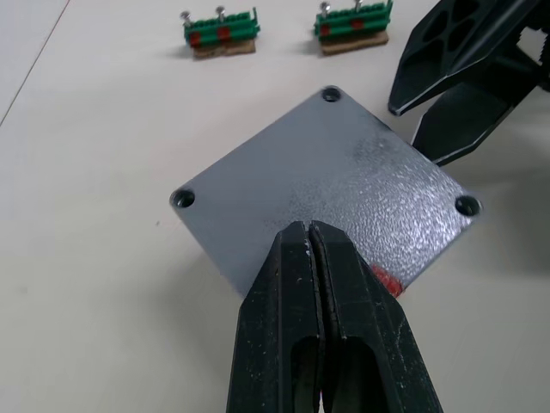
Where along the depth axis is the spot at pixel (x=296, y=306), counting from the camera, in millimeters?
62 mm
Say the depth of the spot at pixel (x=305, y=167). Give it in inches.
4.5 in
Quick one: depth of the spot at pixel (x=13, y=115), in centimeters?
21.1 cm
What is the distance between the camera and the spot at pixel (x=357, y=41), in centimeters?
21.6 cm
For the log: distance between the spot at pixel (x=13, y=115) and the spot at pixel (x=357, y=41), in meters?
0.224 m
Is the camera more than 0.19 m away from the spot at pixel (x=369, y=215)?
no
